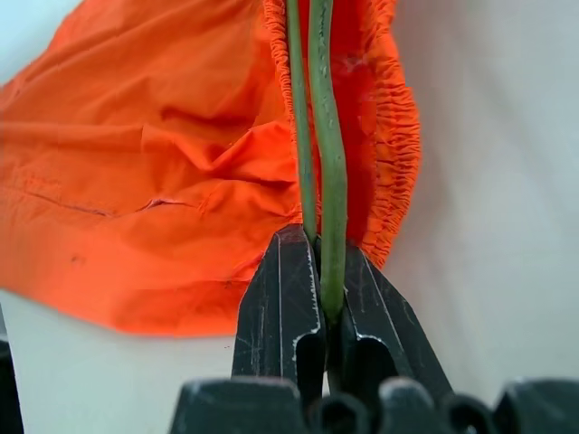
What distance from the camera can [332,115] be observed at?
0.067 meters

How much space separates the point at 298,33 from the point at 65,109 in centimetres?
20.8

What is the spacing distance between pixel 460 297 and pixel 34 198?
23.6cm

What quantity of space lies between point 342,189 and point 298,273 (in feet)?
0.059

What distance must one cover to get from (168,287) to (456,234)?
12.6cm

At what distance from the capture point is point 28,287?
213 mm

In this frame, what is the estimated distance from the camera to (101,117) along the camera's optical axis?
0.214 metres

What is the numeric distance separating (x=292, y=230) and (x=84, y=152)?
0.606ft

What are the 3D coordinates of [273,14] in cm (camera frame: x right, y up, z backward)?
(-0.3, 4.9, -8.7)

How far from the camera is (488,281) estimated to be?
0.126 metres

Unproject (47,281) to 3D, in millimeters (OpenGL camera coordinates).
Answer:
(-140, -38, -208)

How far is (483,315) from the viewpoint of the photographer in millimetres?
122

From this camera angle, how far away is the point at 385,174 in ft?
0.304

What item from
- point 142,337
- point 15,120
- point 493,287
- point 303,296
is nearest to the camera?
point 303,296

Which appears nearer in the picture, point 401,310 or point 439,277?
point 401,310

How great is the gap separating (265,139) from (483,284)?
100 mm

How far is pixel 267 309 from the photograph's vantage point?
0.063 metres

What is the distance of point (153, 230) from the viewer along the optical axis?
0.595 feet

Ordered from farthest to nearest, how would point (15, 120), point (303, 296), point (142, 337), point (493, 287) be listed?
1. point (15, 120)
2. point (142, 337)
3. point (493, 287)
4. point (303, 296)

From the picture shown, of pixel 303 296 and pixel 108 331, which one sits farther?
pixel 108 331

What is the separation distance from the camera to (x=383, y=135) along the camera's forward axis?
0.301 ft

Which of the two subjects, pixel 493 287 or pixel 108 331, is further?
pixel 108 331

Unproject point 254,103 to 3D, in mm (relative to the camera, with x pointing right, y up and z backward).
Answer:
(-14, 54, -169)
